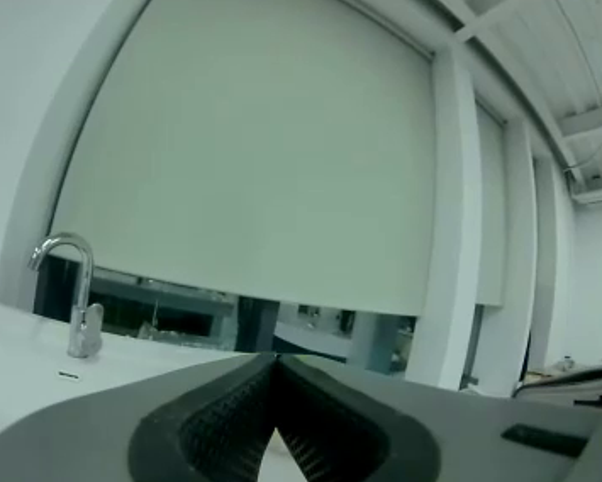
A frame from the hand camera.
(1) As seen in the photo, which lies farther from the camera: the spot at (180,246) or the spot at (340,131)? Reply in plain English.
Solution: Between the spot at (180,246) and the spot at (340,131), the greater distance from the camera belongs to the spot at (340,131).
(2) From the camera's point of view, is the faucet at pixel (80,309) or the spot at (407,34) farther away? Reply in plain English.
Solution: Between the faucet at pixel (80,309) and the spot at (407,34), the one that lies farther from the camera is the spot at (407,34).
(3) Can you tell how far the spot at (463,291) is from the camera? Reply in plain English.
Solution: The z-distance from the camera to the spot at (463,291) is 113.4 cm.
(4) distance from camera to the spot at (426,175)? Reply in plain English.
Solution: Seen from the camera, the spot at (426,175) lies at a depth of 126.2 cm.
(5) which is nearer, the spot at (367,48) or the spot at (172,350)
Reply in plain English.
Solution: Checking the spot at (367,48) against the spot at (172,350), the one with less depth is the spot at (172,350).
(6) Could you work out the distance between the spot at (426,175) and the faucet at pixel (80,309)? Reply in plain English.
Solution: Measured point to point, the spot at (426,175) and the faucet at pixel (80,309) are 147.3 cm apart.
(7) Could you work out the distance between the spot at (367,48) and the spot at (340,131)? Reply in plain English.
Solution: The distance of the spot at (367,48) from the spot at (340,131) is about 58.9 cm.
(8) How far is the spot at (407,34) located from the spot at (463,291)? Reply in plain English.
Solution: The distance from the spot at (407,34) to the spot at (463,291) is 153.6 cm.
